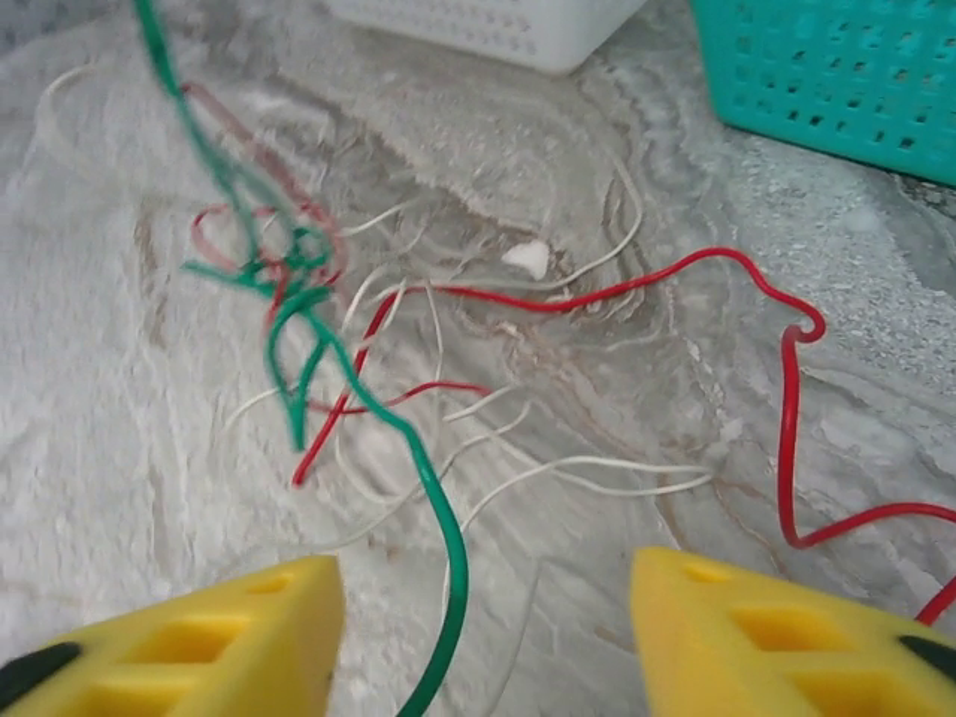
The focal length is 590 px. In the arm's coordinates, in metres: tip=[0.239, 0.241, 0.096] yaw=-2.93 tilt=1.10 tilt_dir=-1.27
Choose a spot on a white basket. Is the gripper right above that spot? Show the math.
White basket: pixel (548, 36)
Spot straight below the gripper: (544, 668)
Error right in the picture ≈ 0.029 m
Error up in the picture ≈ 0.267 m
Picture right, in the arm's axes = (cos(yaw), sin(yaw)) = (cos(-2.93), sin(-2.93)) = (-0.978, -0.210)
Picture up, in the arm's axes = (-sin(yaw), cos(yaw)) = (0.210, -0.978)
Move = error right × picture right + error up × picture up = 0.029 × (-0.978, -0.210) + 0.267 × (0.210, -0.978) = (0.028, -0.267) m
Target = tip + move = (0.239, 0.241) + (0.028, -0.267) = (0.267, -0.026) m
Length of the move = √(0.028² + (-0.267)²) = 0.268 m
Lined up (within 0.02 m)? 0.268 ≥ 0.02, so no
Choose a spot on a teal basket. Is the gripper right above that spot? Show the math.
Teal basket: pixel (847, 78)
Spot straight below the gripper: (544, 668)
Error right in the picture ≈ 0.127 m
Error up in the picture ≈ 0.170 m
Picture right, in the arm's axes = (cos(yaw), sin(yaw)) = (cos(-2.93), sin(-2.93)) = (-0.978, -0.210)
Picture up, in the arm's axes = (-sin(yaw), cos(yaw)) = (0.210, -0.978)
Move = error right × picture right + error up × picture up = 0.127 × (-0.978, -0.210) + 0.170 × (0.210, -0.978) = (-0.089, -0.193) m
Target = tip + move = (0.239, 0.241) + (-0.089, -0.193) = (0.150, 0.048) m
Length of the move = √((-0.089)² + (-0.193)²) = 0.213 m
Lined up (within 0.02 m)? 0.213 ≥ 0.02, so no
